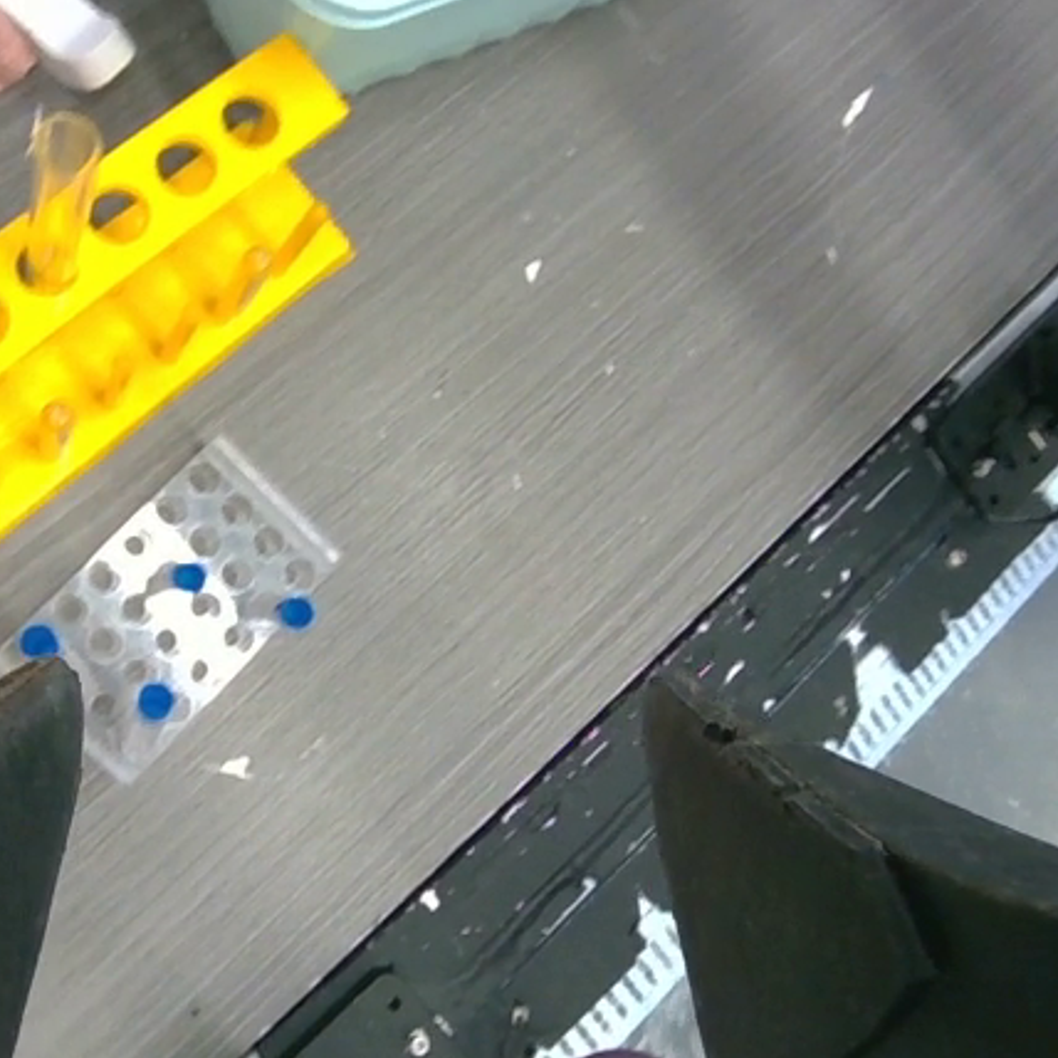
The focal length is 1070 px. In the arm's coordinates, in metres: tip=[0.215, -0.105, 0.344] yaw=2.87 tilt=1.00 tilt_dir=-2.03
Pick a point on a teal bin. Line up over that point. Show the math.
Teal bin: pixel (386, 11)
Where the gripper would land: (160, 662)
Offset right in the picture ~ 0.061 m
Offset up in the picture ~ 0.222 m
Picture right, in the arm's axes = (cos(yaw), sin(yaw)) = (cos(2.87), sin(2.87)) = (-0.963, 0.268)
Picture up, in the arm's axes = (-sin(yaw), cos(yaw)) = (-0.268, -0.963)
Move = offset right * picture right + offset up * picture up = 0.061 * (-0.963, 0.268) + 0.222 * (-0.268, -0.963) = (-0.118, -0.197) m
Goal = tip + move = (0.215, -0.105) + (-0.118, -0.197) = (0.097, -0.302) m
Length of the move = sqrt((-0.118)**2 + (-0.197)**2) = 0.230 m
Already lined up (within 0.02 m)? 0.230 >= 0.02, so no
